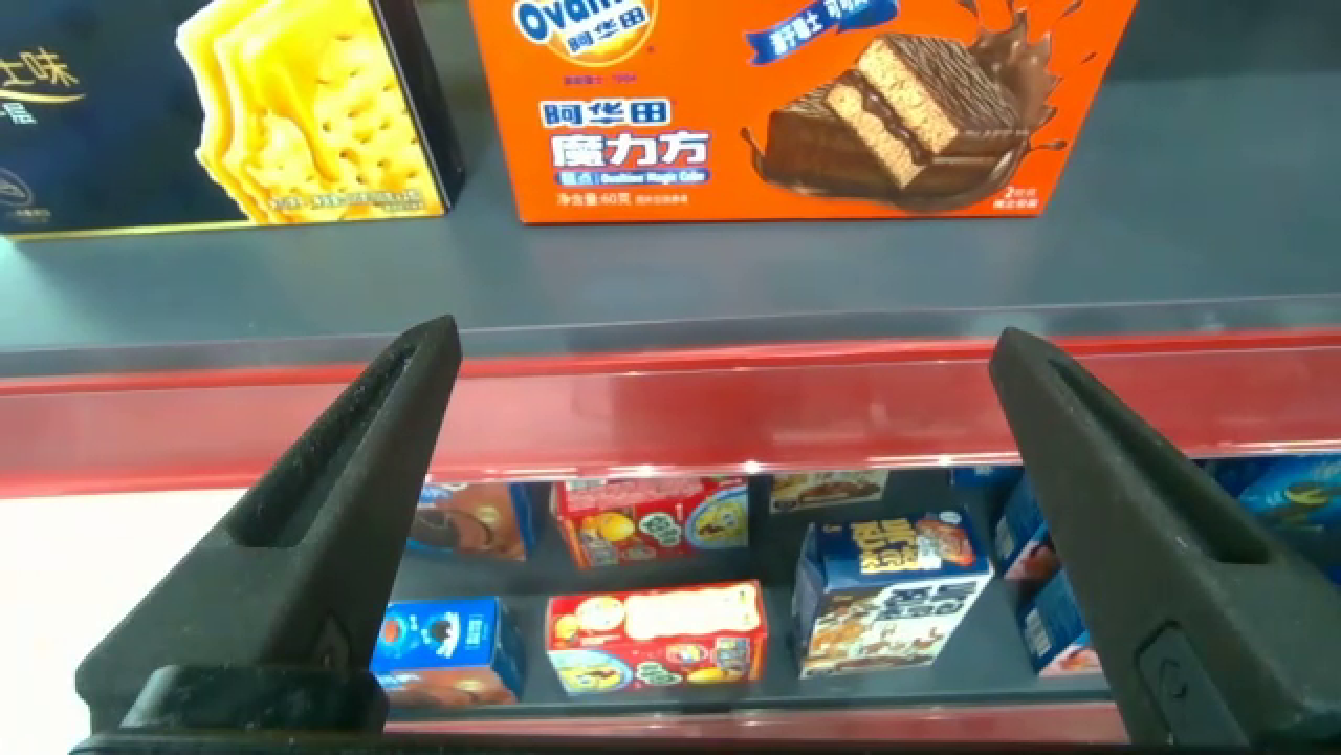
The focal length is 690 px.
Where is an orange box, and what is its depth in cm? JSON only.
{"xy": [692, 108], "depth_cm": 20.4}
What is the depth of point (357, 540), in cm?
8.7
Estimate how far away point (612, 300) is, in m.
0.214
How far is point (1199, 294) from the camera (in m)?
0.211
